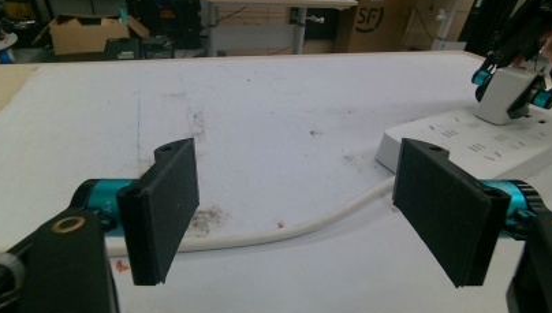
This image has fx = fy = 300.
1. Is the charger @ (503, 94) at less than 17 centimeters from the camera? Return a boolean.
false
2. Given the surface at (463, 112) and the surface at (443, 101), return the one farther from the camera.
the surface at (443, 101)
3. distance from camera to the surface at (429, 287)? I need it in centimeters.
17.6 centimeters
